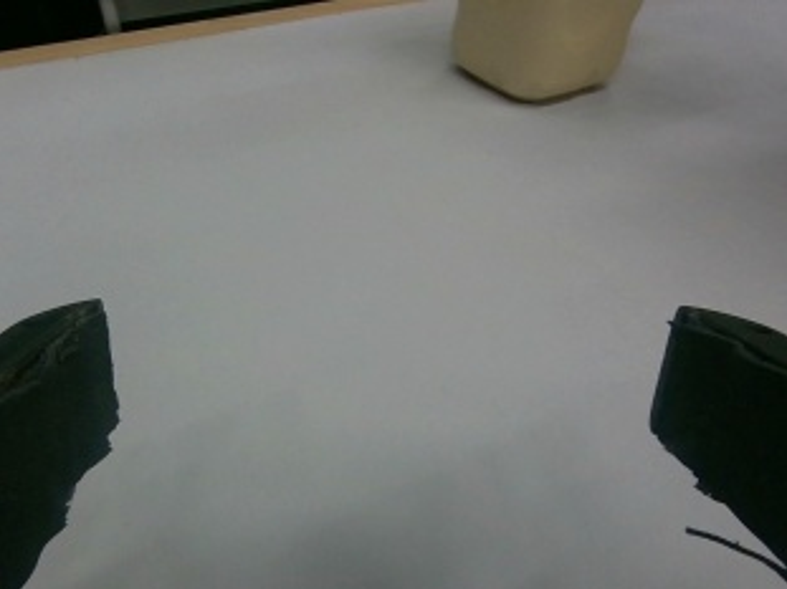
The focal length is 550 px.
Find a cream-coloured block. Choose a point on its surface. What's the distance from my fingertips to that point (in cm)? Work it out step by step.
Where the fingertips would meet: at (378, 340), depth ≈ 11.4 cm
Cream-coloured block: at (542, 46), depth ≈ 29.2 cm
Ahead = object depth − fingertip depth = 29.2 − 11.4 = 17.8 cm
Right of the fingertips ≈ 10.3 cm
Down from the fingertips ≈ -14.5 cm
Straight-line distance = √(ahead² + right² + down²) = √(17.8² + 10.3² + (-14.5)²) = 25.2 cm
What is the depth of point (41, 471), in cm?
6.9
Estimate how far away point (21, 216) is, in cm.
23.9
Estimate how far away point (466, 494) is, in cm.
14.9
